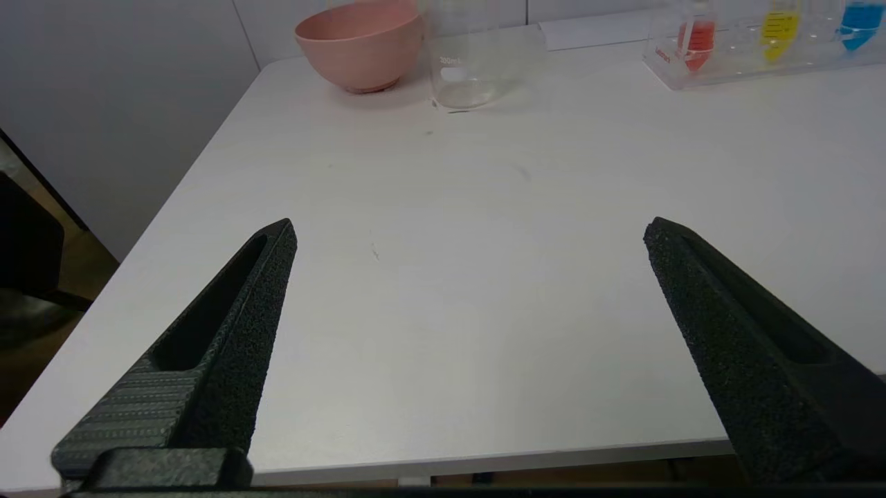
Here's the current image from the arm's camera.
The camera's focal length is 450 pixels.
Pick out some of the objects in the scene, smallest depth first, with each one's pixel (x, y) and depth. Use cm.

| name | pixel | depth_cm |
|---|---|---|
| yellow liquid tube | [779, 29] | 41.7 |
| red liquid tube | [695, 38] | 42.8 |
| pink bowl | [365, 47] | 45.9 |
| clear glass beaker | [462, 41] | 47.6 |

